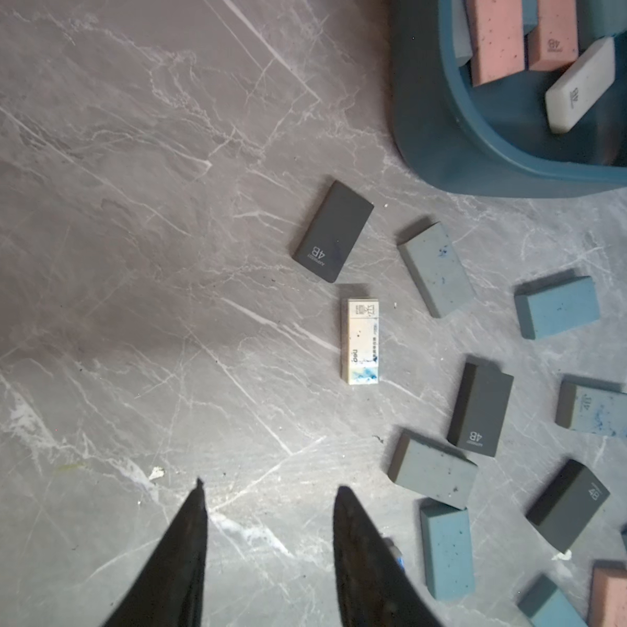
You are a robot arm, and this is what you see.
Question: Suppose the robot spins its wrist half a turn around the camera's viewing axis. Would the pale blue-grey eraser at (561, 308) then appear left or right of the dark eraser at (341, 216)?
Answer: Left

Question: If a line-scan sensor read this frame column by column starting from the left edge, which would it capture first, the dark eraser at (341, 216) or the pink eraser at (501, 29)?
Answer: The dark eraser

